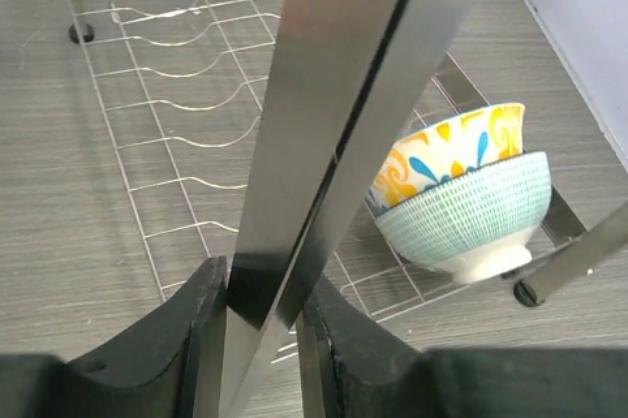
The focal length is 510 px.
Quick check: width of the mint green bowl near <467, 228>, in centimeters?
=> About 9.6 centimeters.
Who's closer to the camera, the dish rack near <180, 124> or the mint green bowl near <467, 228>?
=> The mint green bowl.
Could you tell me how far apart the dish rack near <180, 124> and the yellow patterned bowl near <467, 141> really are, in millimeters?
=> About 249 millimeters.
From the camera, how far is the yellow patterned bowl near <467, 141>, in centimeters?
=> About 29.5 centimeters.
